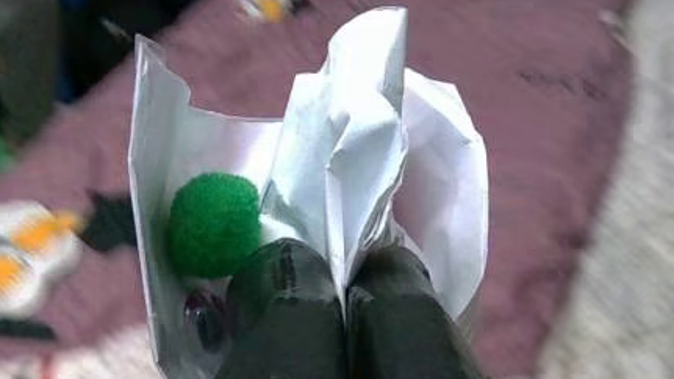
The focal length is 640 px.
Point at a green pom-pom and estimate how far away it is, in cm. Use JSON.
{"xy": [215, 210], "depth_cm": 10.4}
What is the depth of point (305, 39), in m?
0.874
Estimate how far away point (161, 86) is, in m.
0.104
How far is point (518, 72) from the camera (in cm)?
73.7
